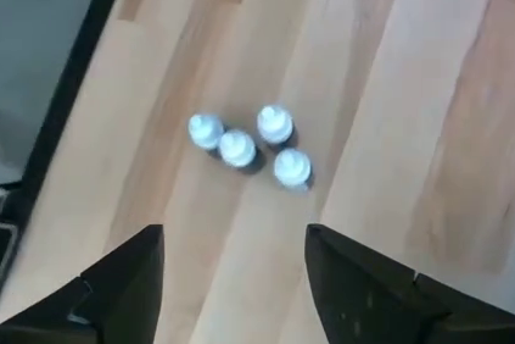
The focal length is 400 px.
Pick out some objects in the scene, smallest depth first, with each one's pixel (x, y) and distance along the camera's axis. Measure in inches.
- small white bottle: [292, 167]; 7.6 in
- small white bottle: [275, 125]; 7.6 in
- small white bottle: [238, 149]; 7.9 in
- small white bottle: [205, 131]; 8.1 in

